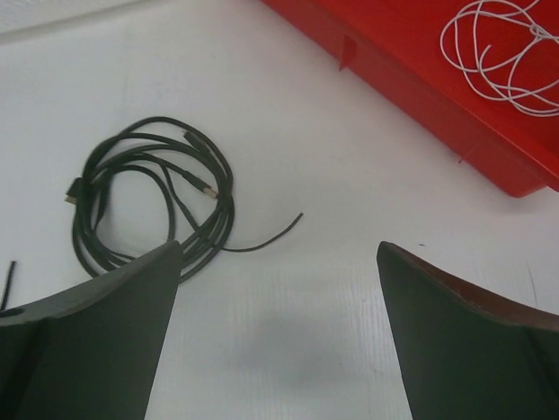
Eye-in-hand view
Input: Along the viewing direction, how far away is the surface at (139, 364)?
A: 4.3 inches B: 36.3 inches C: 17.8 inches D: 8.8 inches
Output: A
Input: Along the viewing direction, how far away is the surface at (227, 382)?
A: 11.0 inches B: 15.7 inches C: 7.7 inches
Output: A
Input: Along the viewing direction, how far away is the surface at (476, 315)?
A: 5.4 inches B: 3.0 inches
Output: B
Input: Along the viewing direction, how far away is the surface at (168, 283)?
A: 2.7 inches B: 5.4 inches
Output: B
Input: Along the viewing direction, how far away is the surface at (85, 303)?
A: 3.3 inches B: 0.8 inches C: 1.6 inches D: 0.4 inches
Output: A
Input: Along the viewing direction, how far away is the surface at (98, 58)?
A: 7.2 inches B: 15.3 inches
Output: B
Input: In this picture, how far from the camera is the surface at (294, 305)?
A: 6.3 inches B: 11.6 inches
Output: B
